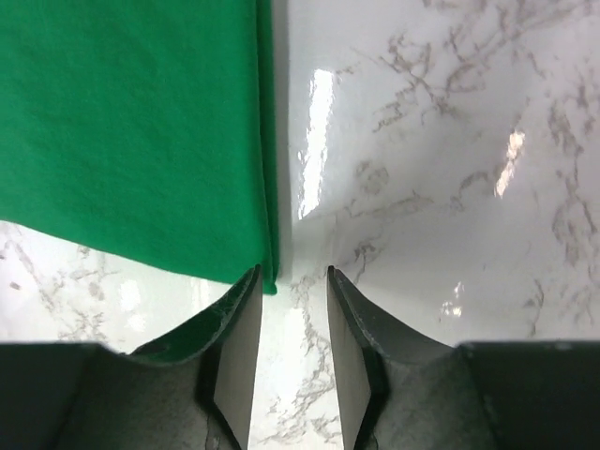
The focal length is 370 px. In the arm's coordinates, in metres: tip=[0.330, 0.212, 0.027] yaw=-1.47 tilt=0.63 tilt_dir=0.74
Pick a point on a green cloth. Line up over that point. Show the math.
Green cloth: at (138, 112)
Spot straight below the gripper: (305, 263)
Gap right in the picture ≈ -0.068 m
Gap up in the picture ≈ 0.063 m
Picture right, in the arm's axes = (cos(yaw), sin(yaw)) = (cos(-1.47), sin(-1.47)) = (0.101, -0.995)
Picture up, in the arm's axes = (-sin(yaw), cos(yaw)) = (0.995, 0.101)
Move = gap right × picture right + gap up × picture up = -0.068 × (0.101, -0.995) + 0.063 × (0.995, 0.101) = (0.056, 0.074) m
New position = tip + move = (0.330, 0.212) + (0.056, 0.074) = (0.386, 0.286) m
Distance to move = √(0.056² + 0.074²) = 0.093 m
Lined up to begin with (within 0.02 m)? 0.093 ≥ 0.02, so no
